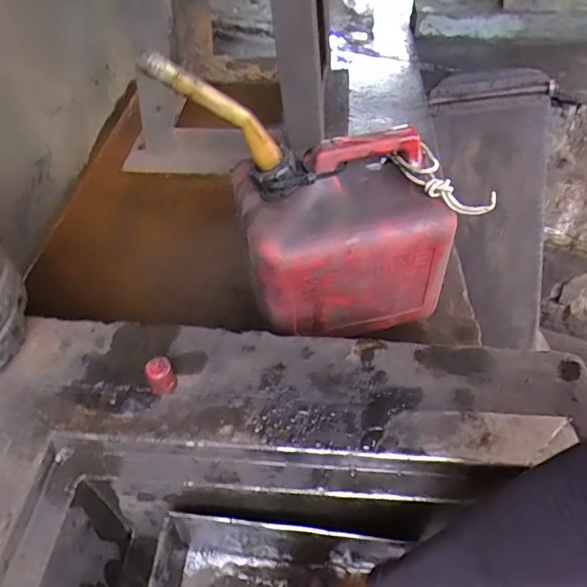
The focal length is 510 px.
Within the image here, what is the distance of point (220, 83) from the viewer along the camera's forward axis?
124.1 centimetres

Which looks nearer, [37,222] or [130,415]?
[130,415]

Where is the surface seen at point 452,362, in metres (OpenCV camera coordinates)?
(0.162, 0.070, 0.522)

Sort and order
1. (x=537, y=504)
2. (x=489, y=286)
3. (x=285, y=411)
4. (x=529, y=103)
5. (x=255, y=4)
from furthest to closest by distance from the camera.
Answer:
1. (x=255, y=4)
2. (x=489, y=286)
3. (x=529, y=103)
4. (x=285, y=411)
5. (x=537, y=504)

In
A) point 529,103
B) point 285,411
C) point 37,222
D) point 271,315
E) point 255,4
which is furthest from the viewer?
point 255,4

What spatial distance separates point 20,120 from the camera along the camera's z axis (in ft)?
2.579

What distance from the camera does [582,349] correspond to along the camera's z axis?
1.695 meters

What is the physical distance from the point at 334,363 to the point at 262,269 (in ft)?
0.432

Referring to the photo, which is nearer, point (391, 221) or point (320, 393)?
point (320, 393)

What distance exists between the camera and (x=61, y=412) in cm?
49.3

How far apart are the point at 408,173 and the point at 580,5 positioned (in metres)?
1.060

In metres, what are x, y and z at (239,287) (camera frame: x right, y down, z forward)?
(-0.081, -0.008, 0.776)

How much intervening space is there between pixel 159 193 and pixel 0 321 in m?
0.542

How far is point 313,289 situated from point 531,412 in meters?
0.254

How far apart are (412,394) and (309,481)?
0.129 metres

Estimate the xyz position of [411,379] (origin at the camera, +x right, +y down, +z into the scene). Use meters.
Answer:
(0.117, 0.085, 0.507)

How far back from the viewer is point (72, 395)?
0.507 m

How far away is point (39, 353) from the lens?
0.537 metres

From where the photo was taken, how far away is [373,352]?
0.530 meters

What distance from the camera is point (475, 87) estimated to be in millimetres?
1182

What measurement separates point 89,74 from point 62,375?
716 millimetres

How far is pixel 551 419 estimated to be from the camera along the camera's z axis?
1.573 feet

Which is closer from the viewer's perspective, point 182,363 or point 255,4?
point 182,363
